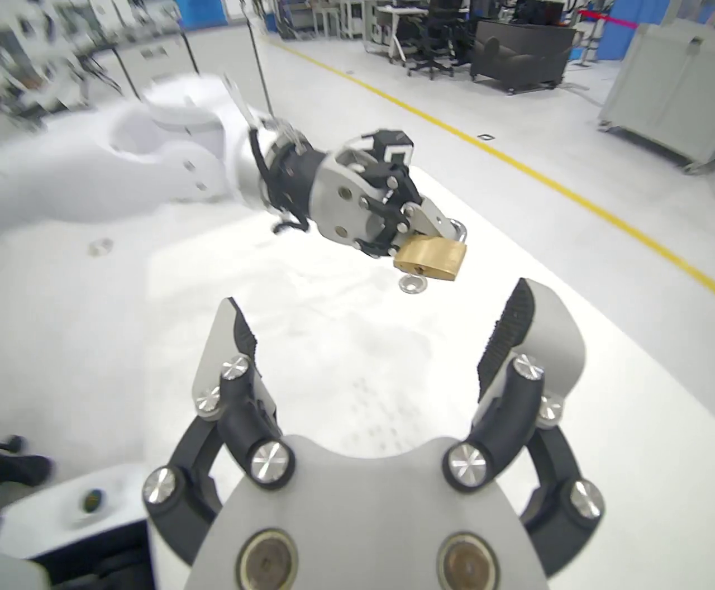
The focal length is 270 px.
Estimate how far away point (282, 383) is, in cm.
32.5
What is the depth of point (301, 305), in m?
0.403
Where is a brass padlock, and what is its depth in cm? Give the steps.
Location: (432, 258)
Endpoints: (399, 249), (462, 263)
Apparent span = sqrt((462 - 399)^2 + (263 - 249)^2) = 65 px
Physical span ≈ 4.6 cm
Depth = focal length * physical span / apparent span = 270 * 4.6 / 65 = 19.1 cm
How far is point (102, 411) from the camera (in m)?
0.323
